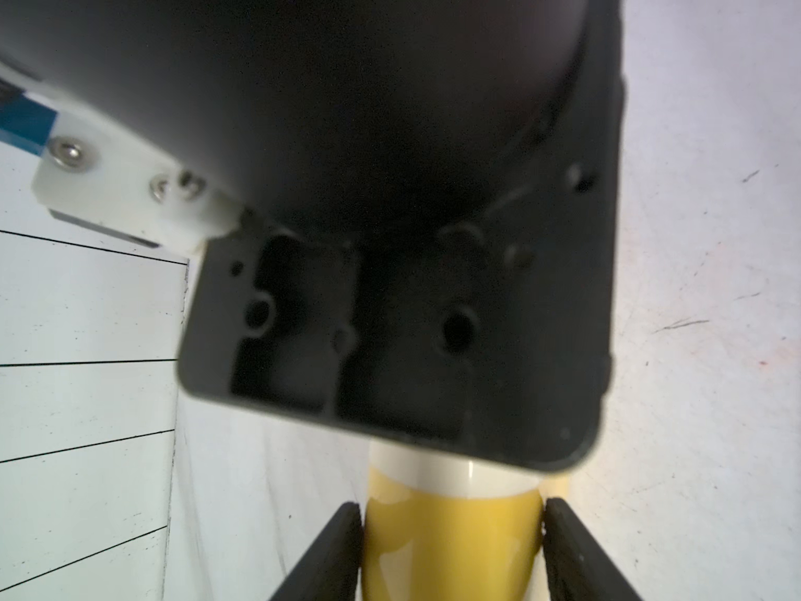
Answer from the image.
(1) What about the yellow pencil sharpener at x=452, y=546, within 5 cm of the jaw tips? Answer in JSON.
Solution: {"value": true}
